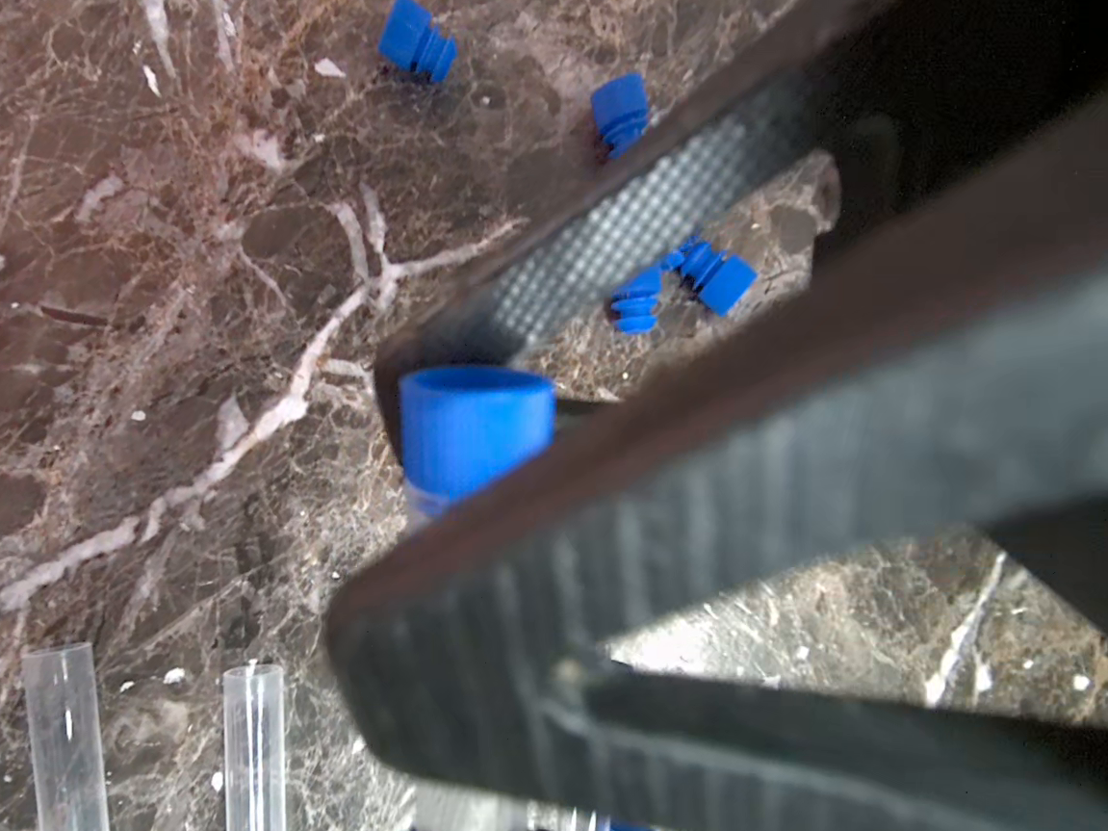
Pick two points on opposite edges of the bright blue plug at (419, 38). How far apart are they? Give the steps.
Real size ~ 2.1 cm
Edge pixels: (386, 21), (455, 58)
Apparent size = sqrt((455 - 386)**2 + (58 - 21)**2) = 78 px
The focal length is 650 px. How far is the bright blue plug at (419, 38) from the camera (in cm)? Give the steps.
Distance = focal length * real size / apparent size = 650 * 2.1 / 78 = 17.5 cm
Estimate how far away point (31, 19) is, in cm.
17.7
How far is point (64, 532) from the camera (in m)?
0.172
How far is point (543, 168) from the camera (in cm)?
20.0
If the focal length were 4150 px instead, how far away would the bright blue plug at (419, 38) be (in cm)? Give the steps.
Distance = focal length * real size / apparent size = 4150 * 2.1 / 78 = 111.7 cm
